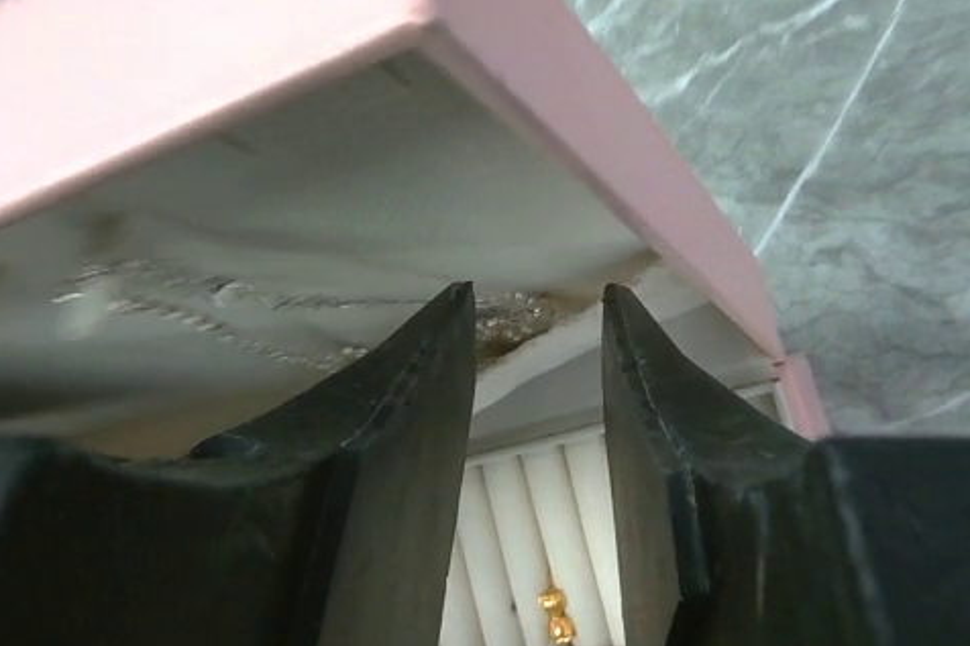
whats the distance to the gold knob at (555, 598) from the gripper fingers
Options: 9 inches | 5 inches
Answer: 5 inches
